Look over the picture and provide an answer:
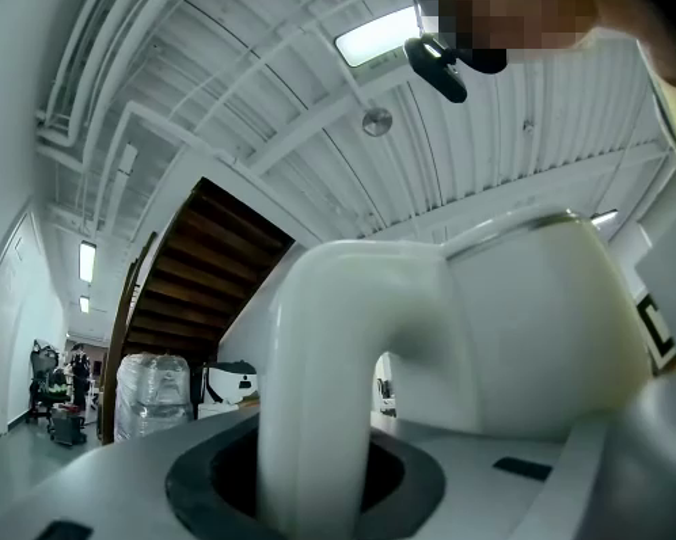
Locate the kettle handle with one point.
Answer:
(327, 438)

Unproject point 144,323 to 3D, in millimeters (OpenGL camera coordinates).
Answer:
(-2272, -576, -1713)

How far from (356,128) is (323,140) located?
0.283 m

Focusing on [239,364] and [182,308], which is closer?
[239,364]

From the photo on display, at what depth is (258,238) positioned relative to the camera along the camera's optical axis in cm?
220.4

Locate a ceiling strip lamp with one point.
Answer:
[379, 35]

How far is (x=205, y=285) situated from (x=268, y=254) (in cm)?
84.0

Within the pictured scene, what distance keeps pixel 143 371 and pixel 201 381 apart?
718mm

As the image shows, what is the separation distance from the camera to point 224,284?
2214 mm

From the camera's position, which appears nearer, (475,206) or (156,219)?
(156,219)

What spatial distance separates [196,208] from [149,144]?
71.5cm

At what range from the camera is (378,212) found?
2463mm

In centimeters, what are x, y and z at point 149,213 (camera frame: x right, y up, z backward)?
(-177.9, 62.7, -148.5)

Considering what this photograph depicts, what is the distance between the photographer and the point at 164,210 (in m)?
1.527

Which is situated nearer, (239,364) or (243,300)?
(239,364)

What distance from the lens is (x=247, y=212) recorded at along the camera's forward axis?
78.58 inches

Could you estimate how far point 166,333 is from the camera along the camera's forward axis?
2.054 m

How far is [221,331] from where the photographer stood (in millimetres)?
2549

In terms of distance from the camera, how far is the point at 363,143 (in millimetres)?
1699
